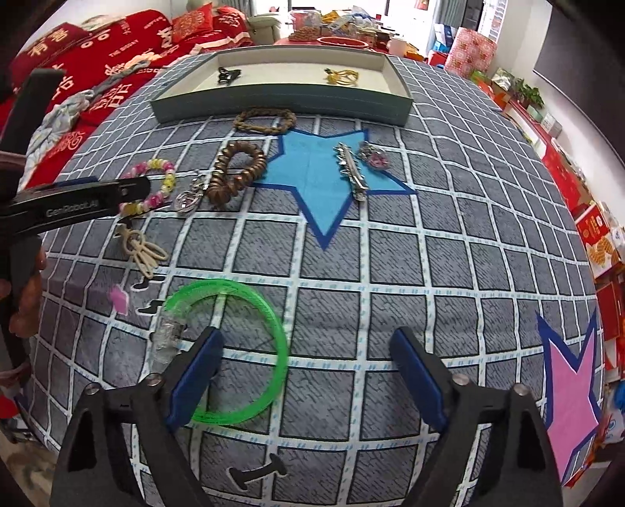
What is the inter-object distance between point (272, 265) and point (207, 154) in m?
0.125

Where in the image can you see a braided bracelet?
[265, 121]

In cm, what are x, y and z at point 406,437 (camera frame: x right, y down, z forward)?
(5.2, 8.8, 9.3)

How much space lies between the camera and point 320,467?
0.087 m

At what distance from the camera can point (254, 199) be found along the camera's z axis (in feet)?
0.513

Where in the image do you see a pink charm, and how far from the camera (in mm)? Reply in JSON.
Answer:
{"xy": [374, 157], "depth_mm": 168}

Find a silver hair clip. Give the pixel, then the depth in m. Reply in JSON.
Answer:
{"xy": [351, 171], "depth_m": 0.159}

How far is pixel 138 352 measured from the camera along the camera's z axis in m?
0.110

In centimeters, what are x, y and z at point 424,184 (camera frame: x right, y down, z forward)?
(9.5, -6.6, 16.8)

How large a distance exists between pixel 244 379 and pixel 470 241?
0.172 m

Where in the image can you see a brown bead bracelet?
(234,167)

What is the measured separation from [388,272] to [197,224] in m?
0.125

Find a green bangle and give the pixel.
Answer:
(270,323)

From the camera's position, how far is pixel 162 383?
6.6cm

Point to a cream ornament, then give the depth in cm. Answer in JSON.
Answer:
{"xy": [143, 249], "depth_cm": 13.7}

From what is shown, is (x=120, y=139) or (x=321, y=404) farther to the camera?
(x=120, y=139)

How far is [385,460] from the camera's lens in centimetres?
8.8

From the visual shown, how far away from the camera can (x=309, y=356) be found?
0.373 feet

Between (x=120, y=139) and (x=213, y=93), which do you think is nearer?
(x=213, y=93)

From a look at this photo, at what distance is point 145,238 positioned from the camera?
5.65 inches

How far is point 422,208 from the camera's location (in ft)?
0.511

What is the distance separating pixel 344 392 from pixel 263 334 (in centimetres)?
5.0
